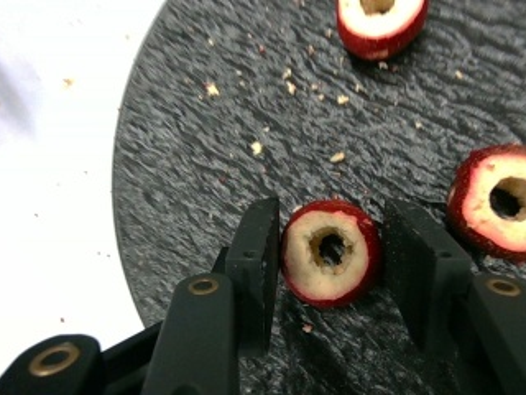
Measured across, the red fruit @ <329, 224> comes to 24 millimeters.
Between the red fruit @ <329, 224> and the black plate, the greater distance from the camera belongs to the black plate.
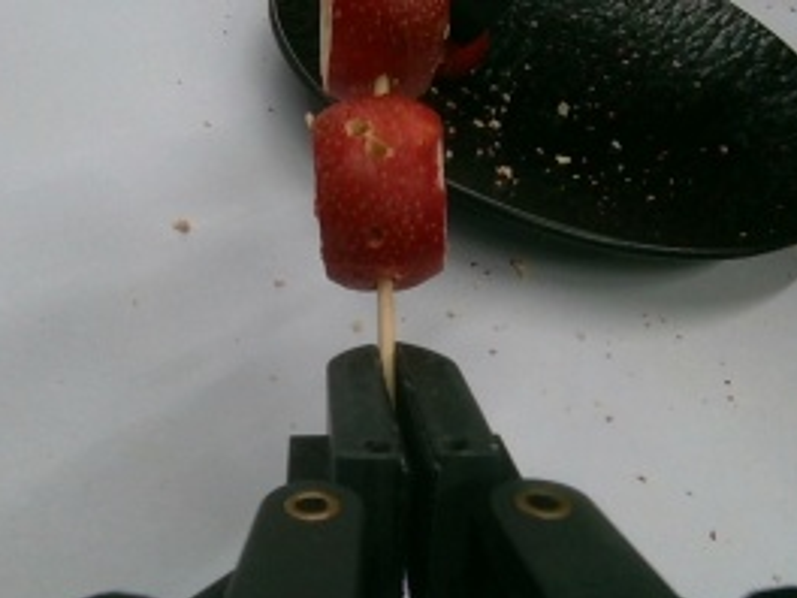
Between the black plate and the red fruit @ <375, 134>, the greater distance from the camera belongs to the black plate.
